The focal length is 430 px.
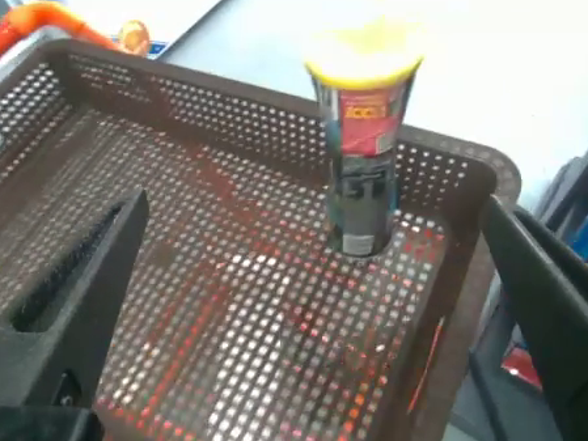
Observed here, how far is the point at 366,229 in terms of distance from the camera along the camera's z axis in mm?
339

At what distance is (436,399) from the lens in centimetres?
26.6

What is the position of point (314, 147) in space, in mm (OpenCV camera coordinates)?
(20, -71, 419)

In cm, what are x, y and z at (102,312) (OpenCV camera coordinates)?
(-4.3, 2.0, 9.3)

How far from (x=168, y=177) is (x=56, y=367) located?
0.413 metres

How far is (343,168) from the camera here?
281 millimetres

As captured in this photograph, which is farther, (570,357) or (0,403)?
(570,357)

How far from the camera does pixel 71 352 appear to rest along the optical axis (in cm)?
7.8

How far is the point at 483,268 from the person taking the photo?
30.8cm

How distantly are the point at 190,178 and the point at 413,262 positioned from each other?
247 mm

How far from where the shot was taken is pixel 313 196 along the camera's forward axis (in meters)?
0.439

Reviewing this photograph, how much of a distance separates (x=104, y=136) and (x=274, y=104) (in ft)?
0.750

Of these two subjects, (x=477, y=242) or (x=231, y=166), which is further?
(x=231, y=166)

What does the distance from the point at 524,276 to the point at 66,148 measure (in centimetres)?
51.7

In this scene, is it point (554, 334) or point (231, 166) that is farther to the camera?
point (231, 166)

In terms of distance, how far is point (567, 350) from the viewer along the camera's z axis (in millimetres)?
88

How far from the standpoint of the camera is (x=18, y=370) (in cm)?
6.7

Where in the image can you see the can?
(363, 147)
